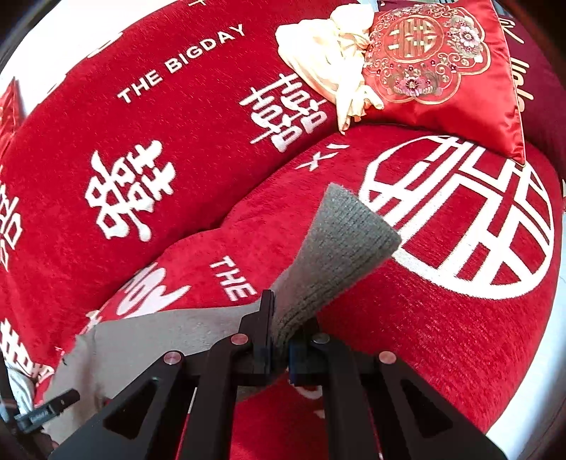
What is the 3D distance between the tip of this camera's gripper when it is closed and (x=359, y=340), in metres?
0.076

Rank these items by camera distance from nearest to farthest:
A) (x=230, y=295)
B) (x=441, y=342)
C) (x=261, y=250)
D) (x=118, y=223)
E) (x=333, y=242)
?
1. (x=333, y=242)
2. (x=441, y=342)
3. (x=230, y=295)
4. (x=261, y=250)
5. (x=118, y=223)

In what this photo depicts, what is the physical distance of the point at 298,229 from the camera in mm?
269

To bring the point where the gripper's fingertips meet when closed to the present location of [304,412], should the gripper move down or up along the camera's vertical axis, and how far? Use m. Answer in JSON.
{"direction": "down", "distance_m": 0.101}

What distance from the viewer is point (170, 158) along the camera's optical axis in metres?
0.344

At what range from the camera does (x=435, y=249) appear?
0.157 meters

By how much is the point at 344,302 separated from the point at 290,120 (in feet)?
1.165

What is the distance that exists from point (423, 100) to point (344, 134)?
0.610ft

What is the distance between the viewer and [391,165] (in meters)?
0.254

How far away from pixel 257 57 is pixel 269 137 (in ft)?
0.642

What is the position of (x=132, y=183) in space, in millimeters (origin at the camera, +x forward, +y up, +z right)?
(327, 107, -267)

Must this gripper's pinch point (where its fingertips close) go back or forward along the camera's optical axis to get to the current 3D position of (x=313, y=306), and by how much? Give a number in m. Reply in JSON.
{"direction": "back", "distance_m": 0.053}

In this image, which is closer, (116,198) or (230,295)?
(230,295)

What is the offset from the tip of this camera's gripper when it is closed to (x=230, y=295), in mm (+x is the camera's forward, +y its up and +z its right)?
(135, -31, -60)

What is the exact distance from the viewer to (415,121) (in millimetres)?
288

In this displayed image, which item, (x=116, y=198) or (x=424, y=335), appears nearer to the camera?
(x=424, y=335)

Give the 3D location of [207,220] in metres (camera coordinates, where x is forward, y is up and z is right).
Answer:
(0.400, 0.041, -0.134)

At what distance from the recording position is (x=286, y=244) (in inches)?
10.39

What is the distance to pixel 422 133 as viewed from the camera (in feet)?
0.921

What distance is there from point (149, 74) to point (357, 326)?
0.542 meters

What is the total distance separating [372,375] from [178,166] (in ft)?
1.325

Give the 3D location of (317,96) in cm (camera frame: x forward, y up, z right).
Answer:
(37.9, 30.6, 8.5)

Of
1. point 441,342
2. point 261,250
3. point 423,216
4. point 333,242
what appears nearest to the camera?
point 333,242

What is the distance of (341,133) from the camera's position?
408 mm

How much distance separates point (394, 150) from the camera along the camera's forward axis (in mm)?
270
